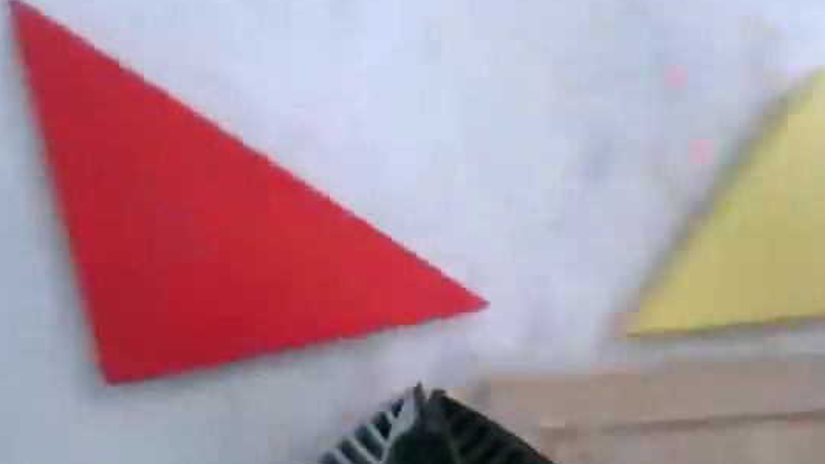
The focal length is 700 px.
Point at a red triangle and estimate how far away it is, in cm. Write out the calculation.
Pixel: (205, 234)
Edge pixels: (103, 375), (250, 149)
Apparent size = sqrt((250 - 103)**2 + (375 - 149)**2) = 270 px
Physical size ~ 4.5 cm
Depth = focal length * physical size / apparent size = 700 * 4.5 / 270 = 11.7 cm
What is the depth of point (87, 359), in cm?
12.3
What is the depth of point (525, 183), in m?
0.14
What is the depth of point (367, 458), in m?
0.11
